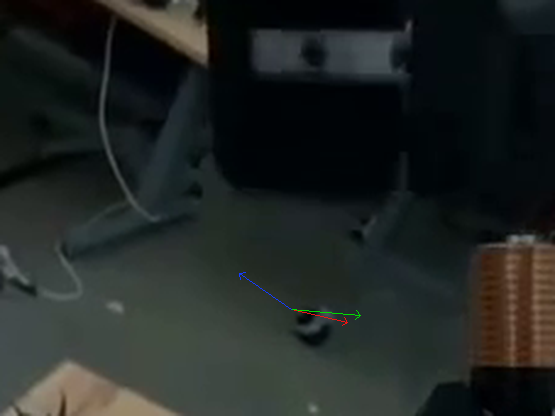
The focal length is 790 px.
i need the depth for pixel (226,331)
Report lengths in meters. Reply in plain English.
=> Pixel (226,331) sits 2.46m from the camera.
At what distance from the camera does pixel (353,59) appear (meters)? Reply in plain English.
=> The range from the camera to pixel (353,59) is 0.17m.
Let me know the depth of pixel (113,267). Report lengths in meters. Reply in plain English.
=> The estimated depth of pixel (113,267) from the camera is 2.55m.
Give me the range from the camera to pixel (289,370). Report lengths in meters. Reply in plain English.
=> Seen from the camera, pixel (289,370) lies at a depth of 2.39m.
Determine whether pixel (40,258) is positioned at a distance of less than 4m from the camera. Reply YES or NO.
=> YES
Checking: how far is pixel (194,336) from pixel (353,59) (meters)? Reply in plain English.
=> The 3D distance between pixel (194,336) and pixel (353,59) comes to 2.25m.
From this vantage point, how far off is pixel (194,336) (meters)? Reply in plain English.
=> Pixel (194,336) sits 2.37m from the camera.
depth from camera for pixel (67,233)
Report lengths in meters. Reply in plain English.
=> Pixel (67,233) lies at roughly 2.63m from the camera.
